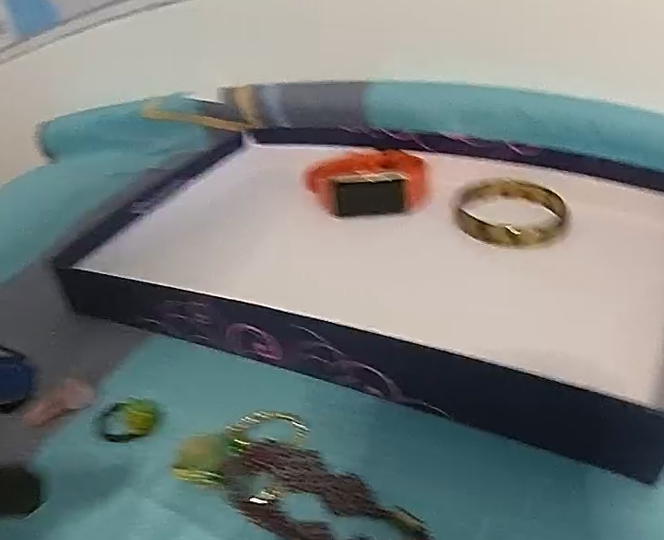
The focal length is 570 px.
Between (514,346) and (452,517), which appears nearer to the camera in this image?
(452,517)

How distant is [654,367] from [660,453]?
0.197 feet

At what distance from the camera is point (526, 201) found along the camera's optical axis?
0.309m

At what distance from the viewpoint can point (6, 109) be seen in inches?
27.10

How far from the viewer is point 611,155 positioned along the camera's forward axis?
0.339 metres

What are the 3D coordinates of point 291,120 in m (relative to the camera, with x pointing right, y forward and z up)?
(-0.032, 0.457, 0.125)

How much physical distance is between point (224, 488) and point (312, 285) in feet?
0.380

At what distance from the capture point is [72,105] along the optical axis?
2.027 feet

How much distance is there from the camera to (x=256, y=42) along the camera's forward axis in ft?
1.512

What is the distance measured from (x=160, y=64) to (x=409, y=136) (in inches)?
11.97

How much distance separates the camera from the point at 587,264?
0.253 m

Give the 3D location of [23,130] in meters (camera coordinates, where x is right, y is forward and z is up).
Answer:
(-0.418, 0.697, 0.223)

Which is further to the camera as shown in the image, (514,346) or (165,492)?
(514,346)

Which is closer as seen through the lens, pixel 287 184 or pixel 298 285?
pixel 298 285

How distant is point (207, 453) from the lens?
17.6 cm

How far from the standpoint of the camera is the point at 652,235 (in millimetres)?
268

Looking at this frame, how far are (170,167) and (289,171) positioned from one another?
4.75 inches

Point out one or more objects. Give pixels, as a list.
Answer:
- necklace (335, 499)
